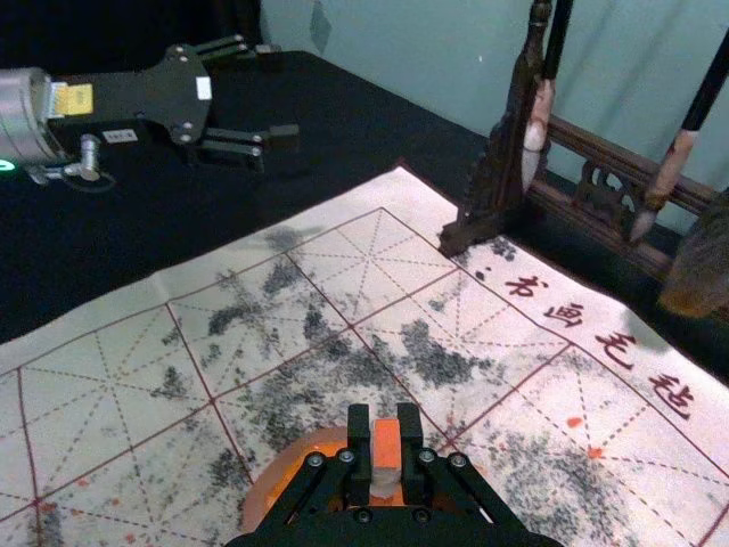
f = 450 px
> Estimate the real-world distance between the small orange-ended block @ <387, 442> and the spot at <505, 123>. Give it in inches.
8.9
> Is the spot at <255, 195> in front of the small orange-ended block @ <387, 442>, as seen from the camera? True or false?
False
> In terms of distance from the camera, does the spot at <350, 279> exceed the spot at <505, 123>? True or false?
True
